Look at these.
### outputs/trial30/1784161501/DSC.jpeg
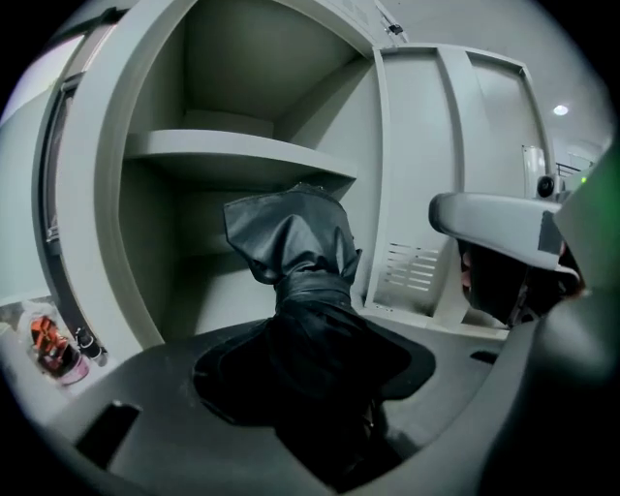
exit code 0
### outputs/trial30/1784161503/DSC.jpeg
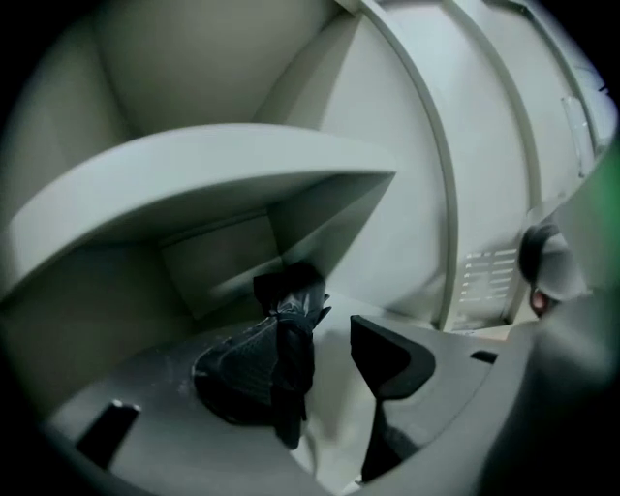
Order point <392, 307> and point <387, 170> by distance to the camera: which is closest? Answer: point <387, 170>
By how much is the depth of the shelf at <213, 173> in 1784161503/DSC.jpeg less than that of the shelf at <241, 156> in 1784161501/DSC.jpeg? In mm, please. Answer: 77 mm
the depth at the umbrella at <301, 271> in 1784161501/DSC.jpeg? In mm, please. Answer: 103 mm
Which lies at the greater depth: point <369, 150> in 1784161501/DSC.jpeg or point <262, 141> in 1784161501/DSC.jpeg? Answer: point <369, 150> in 1784161501/DSC.jpeg
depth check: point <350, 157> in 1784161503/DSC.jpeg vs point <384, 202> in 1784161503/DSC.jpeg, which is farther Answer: point <384, 202> in 1784161503/DSC.jpeg
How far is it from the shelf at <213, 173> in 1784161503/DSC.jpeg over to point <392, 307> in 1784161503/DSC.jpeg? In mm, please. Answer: 247 mm
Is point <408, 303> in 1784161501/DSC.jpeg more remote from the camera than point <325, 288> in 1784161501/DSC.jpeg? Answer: yes
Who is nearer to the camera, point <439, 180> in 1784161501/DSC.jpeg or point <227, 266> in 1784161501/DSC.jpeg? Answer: point <439, 180> in 1784161501/DSC.jpeg
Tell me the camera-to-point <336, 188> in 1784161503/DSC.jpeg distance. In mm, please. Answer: 197 mm
